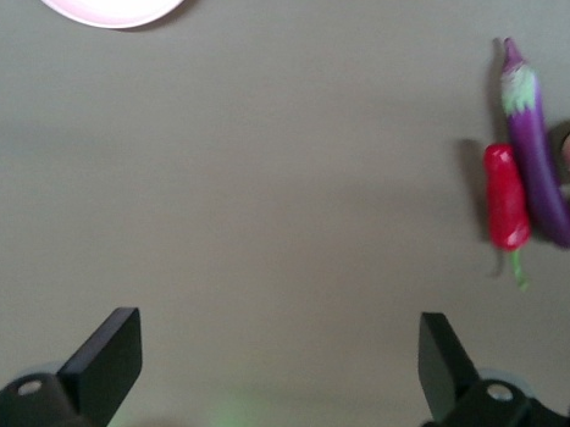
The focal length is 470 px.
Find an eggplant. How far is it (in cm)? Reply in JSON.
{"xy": [548, 210], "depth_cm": 51.2}
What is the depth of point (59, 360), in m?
0.592
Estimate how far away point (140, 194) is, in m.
0.535
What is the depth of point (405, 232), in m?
0.553
